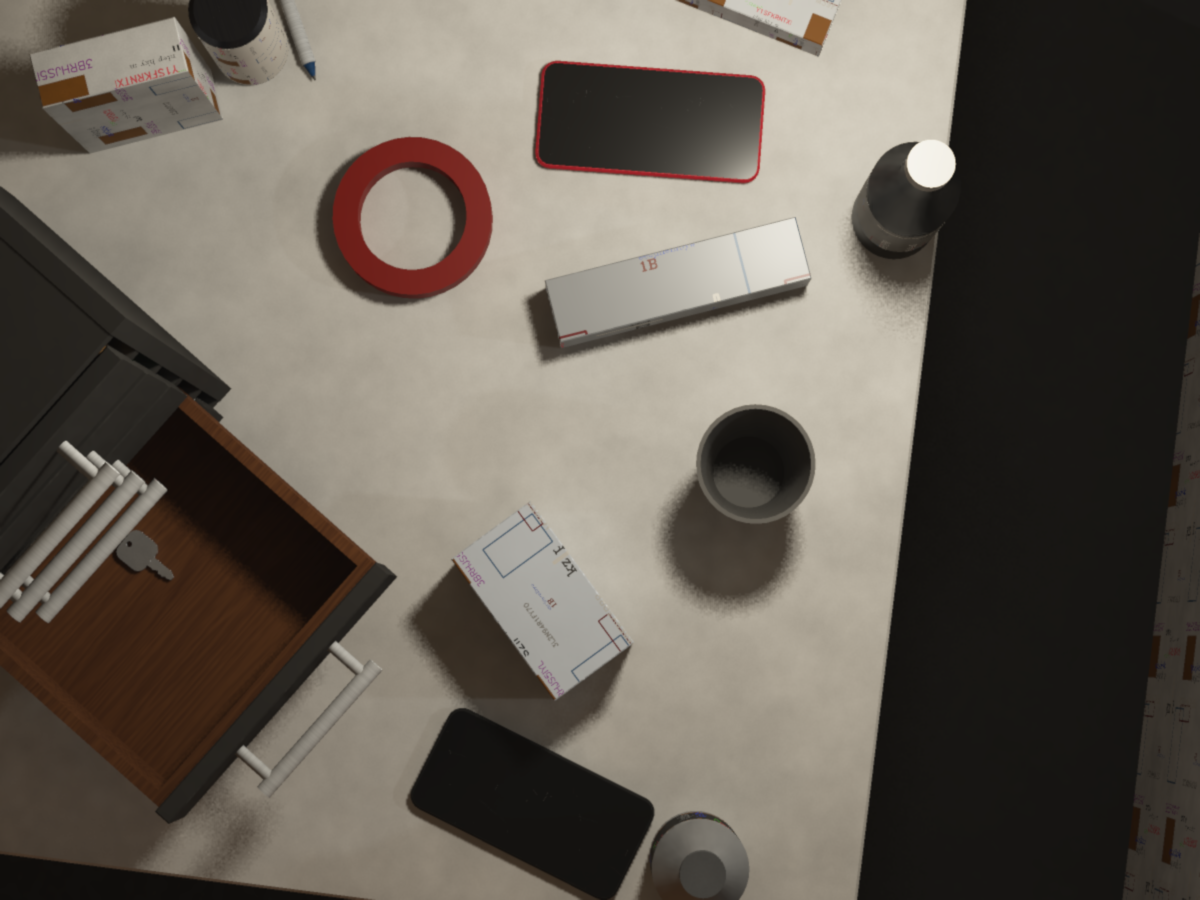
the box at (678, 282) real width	0.05 m.
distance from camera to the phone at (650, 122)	2.03 m.
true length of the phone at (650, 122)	0.16 m.
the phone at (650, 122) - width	0.08 m.
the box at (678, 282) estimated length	0.18 m.
